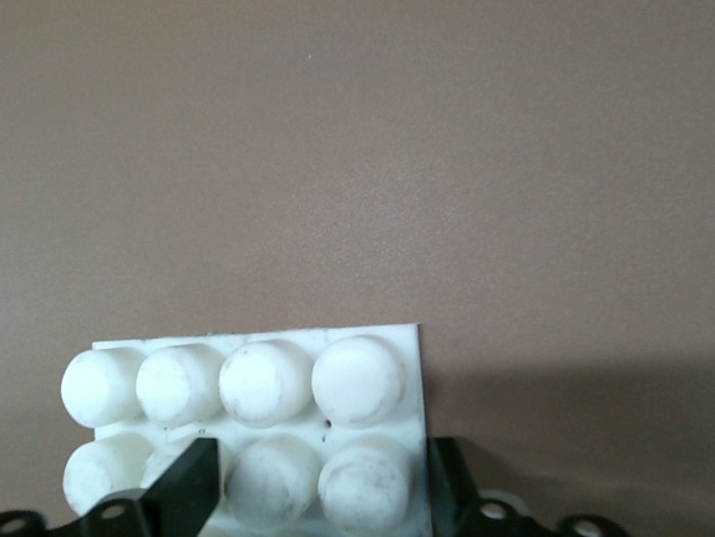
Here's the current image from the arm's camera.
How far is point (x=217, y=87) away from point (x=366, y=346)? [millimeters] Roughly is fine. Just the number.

124

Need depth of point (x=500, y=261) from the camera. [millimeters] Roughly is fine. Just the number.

155

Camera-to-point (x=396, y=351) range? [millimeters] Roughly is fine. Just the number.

151

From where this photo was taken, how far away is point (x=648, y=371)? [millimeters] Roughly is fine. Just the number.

139

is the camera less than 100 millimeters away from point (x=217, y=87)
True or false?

False.

